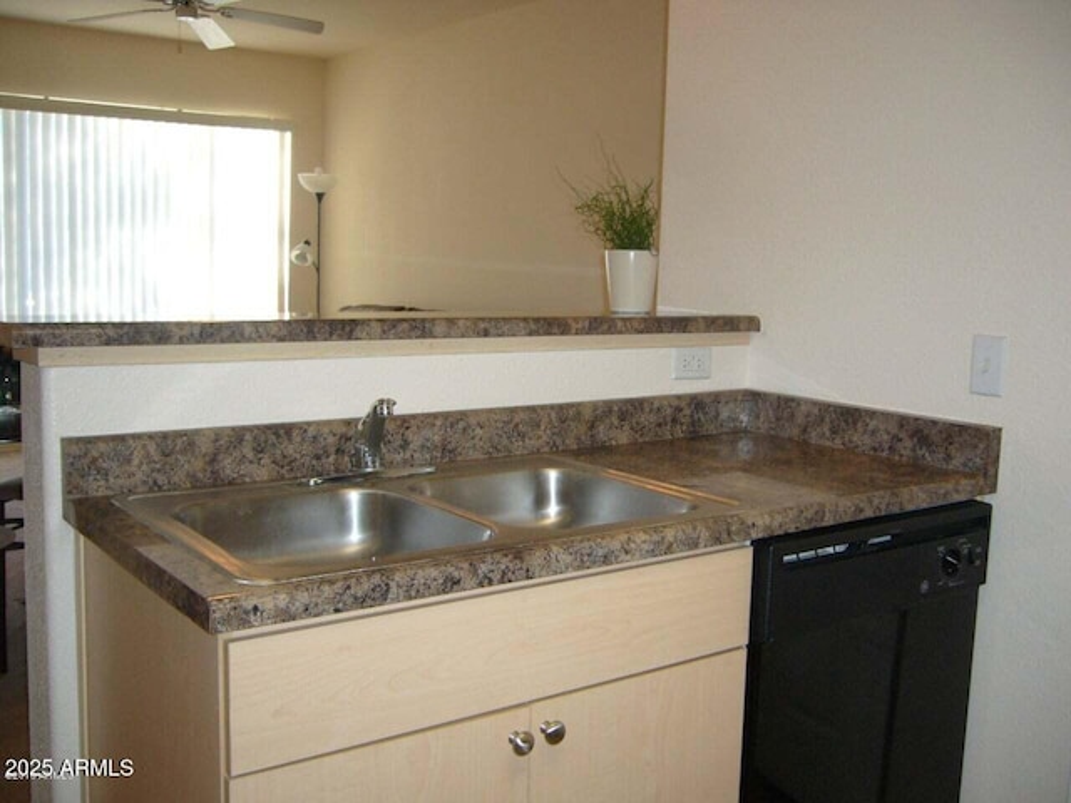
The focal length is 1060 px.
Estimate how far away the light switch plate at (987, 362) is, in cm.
187.9
